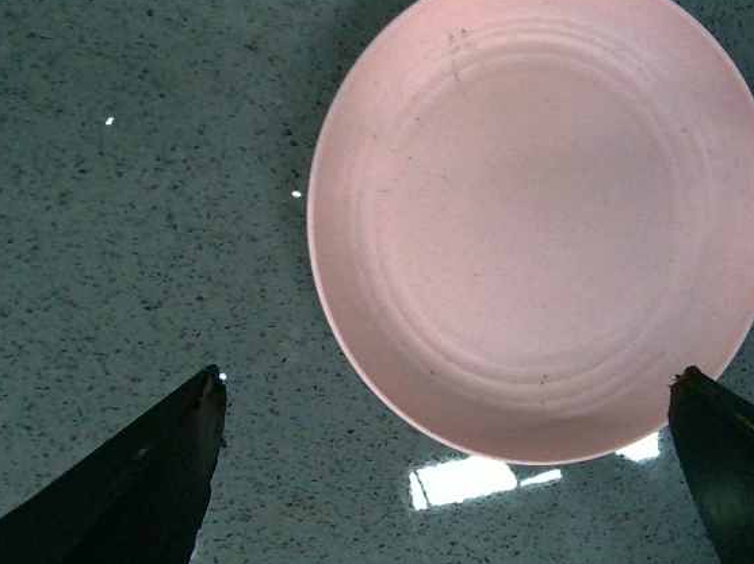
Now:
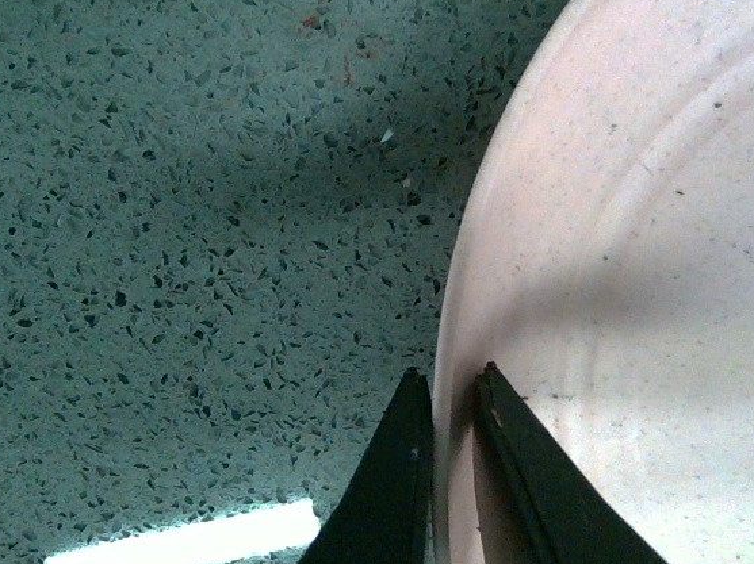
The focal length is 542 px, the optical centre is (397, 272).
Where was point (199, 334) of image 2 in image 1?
[176, 187]
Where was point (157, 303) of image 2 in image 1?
[156, 169]
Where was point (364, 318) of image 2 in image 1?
[262, 186]
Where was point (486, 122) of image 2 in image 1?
[326, 101]
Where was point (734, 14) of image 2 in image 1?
[429, 69]
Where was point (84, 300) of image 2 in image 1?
[116, 164]
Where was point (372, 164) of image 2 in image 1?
[272, 114]
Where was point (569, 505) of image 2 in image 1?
on the gripper
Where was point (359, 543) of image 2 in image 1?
on the gripper
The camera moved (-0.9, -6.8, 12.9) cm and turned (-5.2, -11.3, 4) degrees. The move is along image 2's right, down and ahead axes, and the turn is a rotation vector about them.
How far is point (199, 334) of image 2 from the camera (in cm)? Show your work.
In image 1: (176, 187)
Lens distortion: small
Without the rotation = (176, 187) rotated by (5.2, 11.3, -4) degrees = (283, 154)
Shift in y = 154 - 334 = -180 px
Pixels from centre = 154 - 272 = -118 px
Depth = (focal length * move down - pixels from centre * move ahead) / shift = (542 * (-6.8) - (-118) * 12.9) / (-180) = (-3685.6 - (-1522.2)) / (-180) = -2163.4 / (-180) = 12.0 cm
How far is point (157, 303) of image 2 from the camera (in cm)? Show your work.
In image 1: (156, 169)
Lens distortion: small
Without the rotation = (156, 169) rotated by (5.2, 11.3, -4) degrees = (264, 138)
Shift in y = 138 - 303 = -165 px
Pixels from centre = 138 - 272 = -134 px
Depth = (focal length * move down - pixels from centre * move ahead) / shift = (542 * (-6.8) - (-134) * 12.9) / (-165) = (-3685.6 - (-1728.6)) / (-165) = -1957 / (-165) = 11.9 cm
